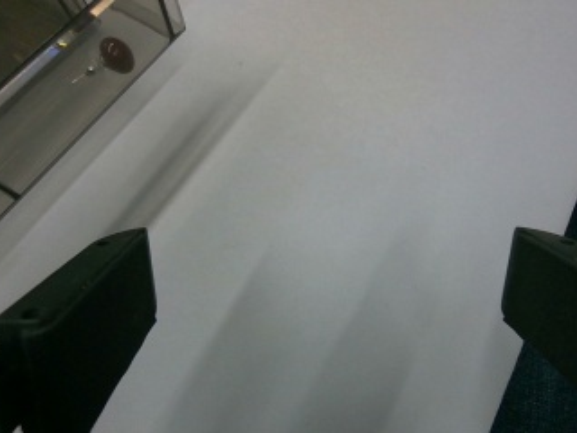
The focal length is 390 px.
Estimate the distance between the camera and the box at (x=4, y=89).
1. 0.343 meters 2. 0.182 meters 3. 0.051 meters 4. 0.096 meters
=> 4
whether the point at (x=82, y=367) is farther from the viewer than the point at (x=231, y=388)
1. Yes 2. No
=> 2
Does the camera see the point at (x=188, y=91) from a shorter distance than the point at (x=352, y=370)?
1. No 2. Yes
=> 1
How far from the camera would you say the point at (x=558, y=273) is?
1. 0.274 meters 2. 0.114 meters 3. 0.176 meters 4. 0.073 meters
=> 4
